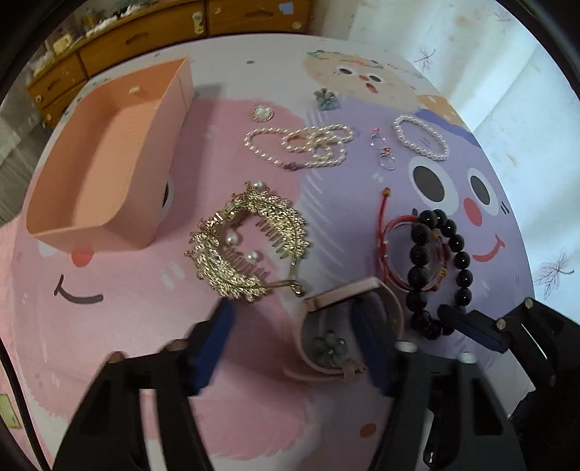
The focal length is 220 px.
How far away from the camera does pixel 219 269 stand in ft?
0.429

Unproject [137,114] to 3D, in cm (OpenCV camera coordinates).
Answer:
(-16.1, -14.0, 16.6)

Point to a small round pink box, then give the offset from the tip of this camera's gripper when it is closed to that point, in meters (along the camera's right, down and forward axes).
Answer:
[393,308], offset (0.065, 0.004, -0.008)

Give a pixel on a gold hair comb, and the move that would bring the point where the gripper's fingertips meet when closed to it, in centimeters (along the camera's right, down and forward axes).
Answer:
[250, 239], offset (-2.4, -3.9, 0.9)

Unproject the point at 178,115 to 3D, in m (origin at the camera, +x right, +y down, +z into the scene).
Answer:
(-0.095, -0.112, 0.151)

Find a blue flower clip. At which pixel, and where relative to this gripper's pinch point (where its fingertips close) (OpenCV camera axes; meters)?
(326, 99), offset (0.037, -0.176, 0.049)

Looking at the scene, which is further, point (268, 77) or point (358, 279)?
point (268, 77)

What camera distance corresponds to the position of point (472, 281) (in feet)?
0.441

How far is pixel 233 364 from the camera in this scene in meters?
0.115

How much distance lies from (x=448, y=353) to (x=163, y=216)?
240 millimetres

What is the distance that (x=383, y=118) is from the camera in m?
0.199

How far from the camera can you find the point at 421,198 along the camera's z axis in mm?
168

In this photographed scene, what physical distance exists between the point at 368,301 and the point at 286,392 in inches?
2.87

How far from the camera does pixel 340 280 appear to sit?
138 mm

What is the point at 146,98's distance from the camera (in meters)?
0.166

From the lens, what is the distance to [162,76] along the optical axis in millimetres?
149

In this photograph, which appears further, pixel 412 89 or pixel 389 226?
pixel 412 89

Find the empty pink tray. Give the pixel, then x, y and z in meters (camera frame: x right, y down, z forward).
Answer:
[109,159], at (-0.168, -0.080, 0.146)

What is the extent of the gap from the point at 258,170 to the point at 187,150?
6.5 centimetres

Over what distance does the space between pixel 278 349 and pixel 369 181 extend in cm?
14.0

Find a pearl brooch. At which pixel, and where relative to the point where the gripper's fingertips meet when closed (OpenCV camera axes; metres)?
[262, 113], offset (-0.024, -0.155, 0.047)

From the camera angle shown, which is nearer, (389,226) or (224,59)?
(389,226)

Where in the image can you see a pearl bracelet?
[421,138]
